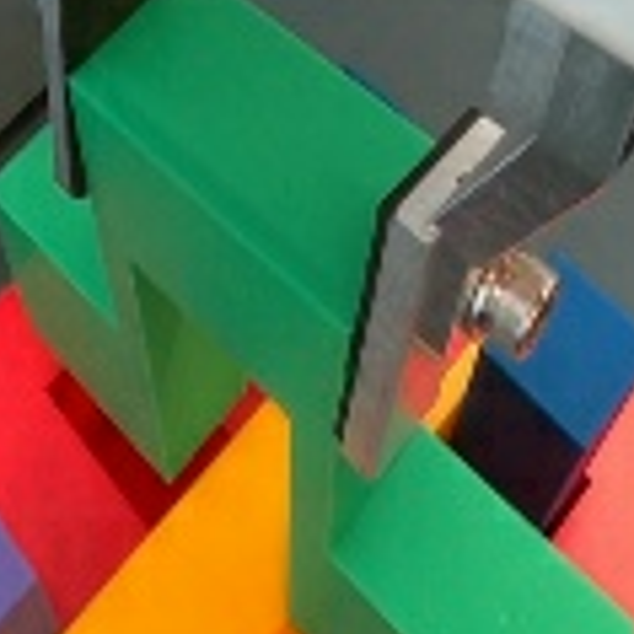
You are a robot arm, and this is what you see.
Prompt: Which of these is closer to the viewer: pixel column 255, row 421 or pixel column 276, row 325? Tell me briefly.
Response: Should be pixel column 276, row 325.

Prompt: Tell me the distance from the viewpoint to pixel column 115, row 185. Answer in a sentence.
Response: I'd estimate 158mm.

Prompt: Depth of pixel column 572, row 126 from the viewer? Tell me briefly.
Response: 99mm from the camera.

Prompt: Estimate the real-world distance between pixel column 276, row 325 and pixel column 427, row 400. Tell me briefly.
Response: roughly 26mm

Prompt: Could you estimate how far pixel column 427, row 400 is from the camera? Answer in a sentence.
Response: It's about 139mm away.

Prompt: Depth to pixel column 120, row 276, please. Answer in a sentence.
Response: The depth is 179mm.

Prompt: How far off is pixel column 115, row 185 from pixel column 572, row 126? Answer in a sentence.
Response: I'd say 88mm.

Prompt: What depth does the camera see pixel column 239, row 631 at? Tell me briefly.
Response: 204mm or so.

